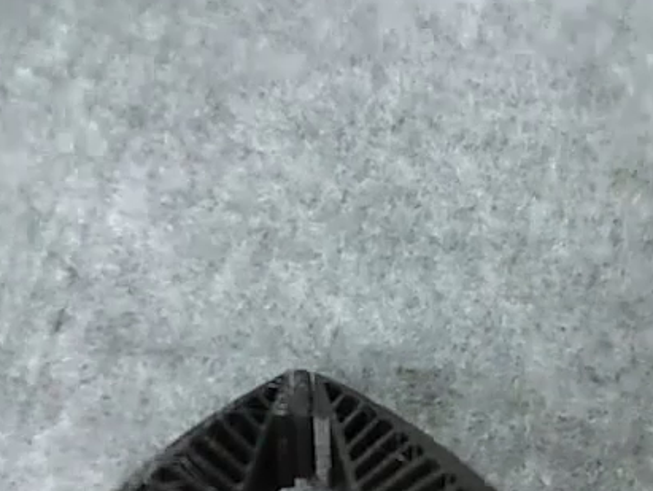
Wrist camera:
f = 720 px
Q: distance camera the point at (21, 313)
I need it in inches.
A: 6.2 inches
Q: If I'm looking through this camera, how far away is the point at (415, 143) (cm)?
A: 16.1 centimetres
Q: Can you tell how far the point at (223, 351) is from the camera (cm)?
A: 15.6 centimetres
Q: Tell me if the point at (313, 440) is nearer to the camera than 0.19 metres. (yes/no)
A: yes
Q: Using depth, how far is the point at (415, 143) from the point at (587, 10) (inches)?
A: 1.9 inches
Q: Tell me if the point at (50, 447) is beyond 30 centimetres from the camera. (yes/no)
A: no
